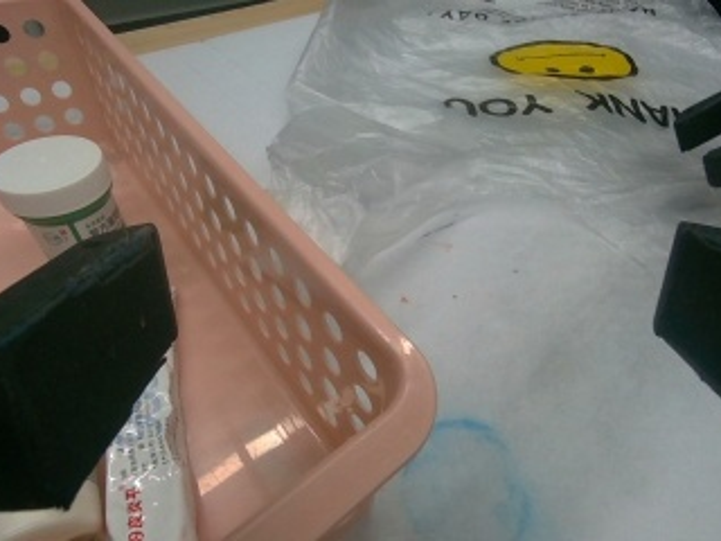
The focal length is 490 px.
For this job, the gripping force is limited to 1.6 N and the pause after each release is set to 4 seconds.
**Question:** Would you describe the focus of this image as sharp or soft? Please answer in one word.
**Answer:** Soft

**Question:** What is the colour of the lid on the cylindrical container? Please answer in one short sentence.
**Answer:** The lid is white.

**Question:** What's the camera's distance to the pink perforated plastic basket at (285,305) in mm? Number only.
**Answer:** 157

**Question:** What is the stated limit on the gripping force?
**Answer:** 1.6 N

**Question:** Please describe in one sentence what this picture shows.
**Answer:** The picture shows a perforated plastic basket holding a lidded container and packaged items, next to a crumpled translucent plastic bag on a white surface, with dark gripper parts visible at the edges.

